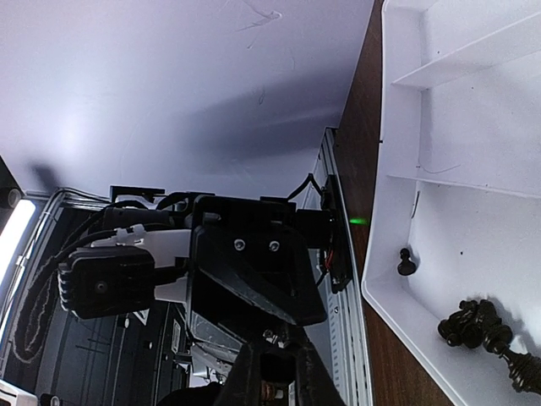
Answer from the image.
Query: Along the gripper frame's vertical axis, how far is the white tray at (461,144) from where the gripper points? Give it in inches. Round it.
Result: 2 in up
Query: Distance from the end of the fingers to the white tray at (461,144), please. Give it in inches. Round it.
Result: 7 in
